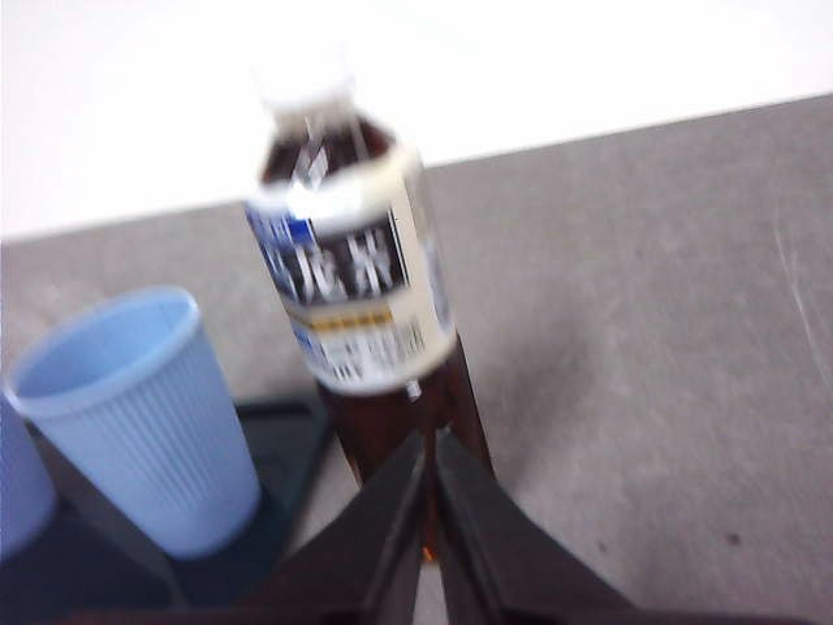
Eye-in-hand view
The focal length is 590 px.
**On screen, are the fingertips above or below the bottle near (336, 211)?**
In the frame, the fingertips are below the bottle near (336, 211).

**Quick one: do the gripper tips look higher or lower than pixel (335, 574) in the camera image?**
The gripper tips are higher in the camera image.

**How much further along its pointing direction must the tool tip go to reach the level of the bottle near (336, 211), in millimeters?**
Estimated 70 millimeters.

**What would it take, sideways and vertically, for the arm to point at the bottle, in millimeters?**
That's 28 millimeters to the left and 36 millimeters up.

